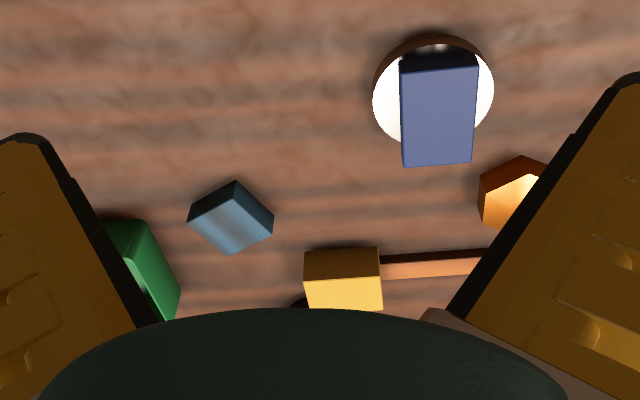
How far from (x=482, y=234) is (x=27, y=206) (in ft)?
1.657

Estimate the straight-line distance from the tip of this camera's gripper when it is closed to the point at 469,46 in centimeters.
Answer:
31.3

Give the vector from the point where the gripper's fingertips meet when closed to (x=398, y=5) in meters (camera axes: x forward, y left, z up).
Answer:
(0.262, -0.056, 0.132)

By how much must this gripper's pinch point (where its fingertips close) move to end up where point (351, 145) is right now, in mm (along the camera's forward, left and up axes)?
(351, -28, 40)

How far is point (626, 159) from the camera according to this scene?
0.081 meters

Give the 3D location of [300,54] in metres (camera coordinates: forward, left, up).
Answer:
(0.408, 0.015, 0.113)

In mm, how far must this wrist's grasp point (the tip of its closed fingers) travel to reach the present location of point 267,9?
299

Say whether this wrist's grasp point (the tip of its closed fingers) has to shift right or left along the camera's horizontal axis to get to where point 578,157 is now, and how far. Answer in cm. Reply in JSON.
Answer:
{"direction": "right", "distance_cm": 4.2}

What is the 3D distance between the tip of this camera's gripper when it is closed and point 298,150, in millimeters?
358

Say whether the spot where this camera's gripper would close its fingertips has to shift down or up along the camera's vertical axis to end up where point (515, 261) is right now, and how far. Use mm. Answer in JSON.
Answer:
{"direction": "down", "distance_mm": 17}

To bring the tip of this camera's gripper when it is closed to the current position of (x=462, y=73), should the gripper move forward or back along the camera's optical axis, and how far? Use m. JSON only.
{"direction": "forward", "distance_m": 0.256}

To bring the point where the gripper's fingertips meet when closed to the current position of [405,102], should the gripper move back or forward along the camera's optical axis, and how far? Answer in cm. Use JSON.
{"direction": "forward", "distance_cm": 27.4}

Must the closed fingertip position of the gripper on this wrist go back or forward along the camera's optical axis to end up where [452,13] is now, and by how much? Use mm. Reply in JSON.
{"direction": "forward", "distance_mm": 265}

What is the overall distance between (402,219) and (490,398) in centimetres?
49.3

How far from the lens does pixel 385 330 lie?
0.046 meters

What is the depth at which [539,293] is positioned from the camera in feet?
0.214

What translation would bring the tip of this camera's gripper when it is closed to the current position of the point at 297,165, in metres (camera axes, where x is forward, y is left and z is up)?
(0.368, 0.021, 0.023)

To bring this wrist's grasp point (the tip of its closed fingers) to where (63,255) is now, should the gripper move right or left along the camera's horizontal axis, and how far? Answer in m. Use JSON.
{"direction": "left", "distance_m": 0.040}

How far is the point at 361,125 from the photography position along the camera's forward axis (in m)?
0.454

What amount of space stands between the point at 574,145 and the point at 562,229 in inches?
0.90
